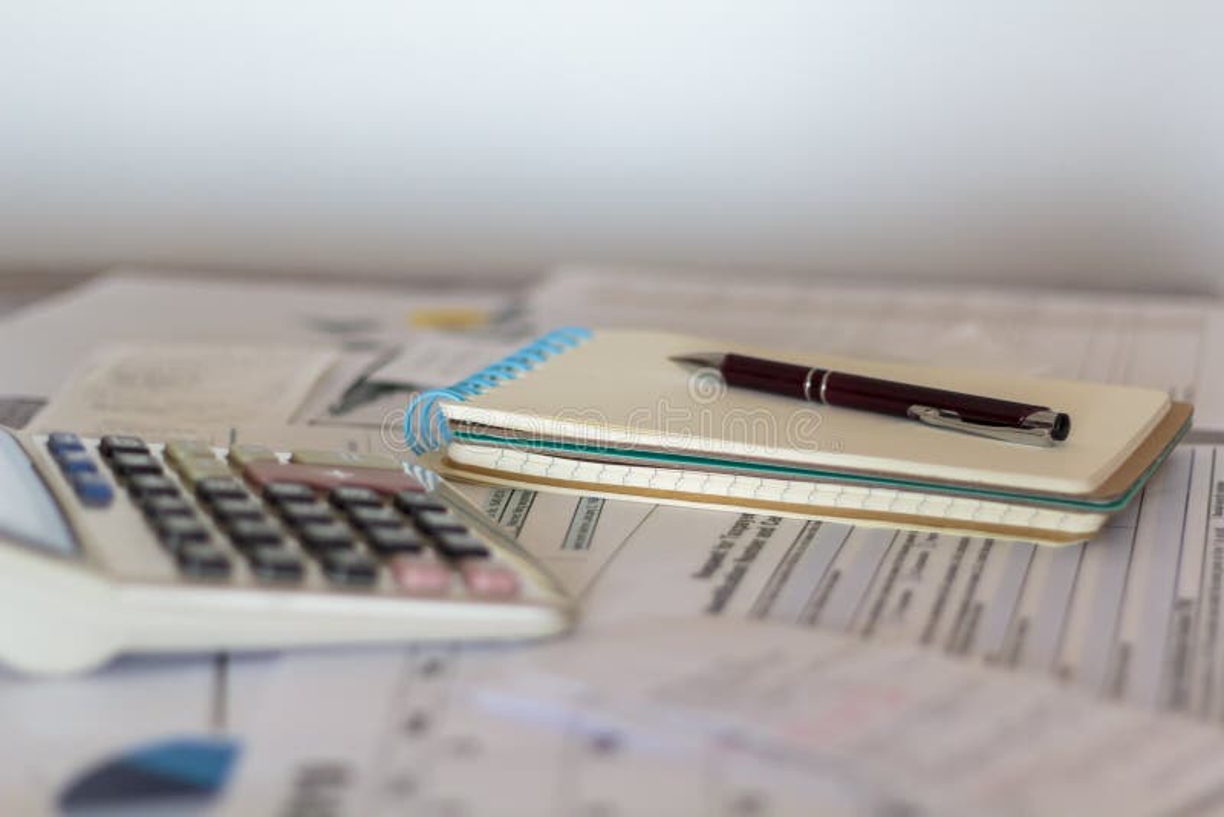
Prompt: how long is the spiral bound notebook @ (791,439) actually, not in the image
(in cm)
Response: 21.5

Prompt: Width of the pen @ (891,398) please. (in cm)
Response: 0.9

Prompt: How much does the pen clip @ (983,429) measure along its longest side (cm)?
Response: 4.2

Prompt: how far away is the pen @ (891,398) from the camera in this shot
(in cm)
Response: 66.3

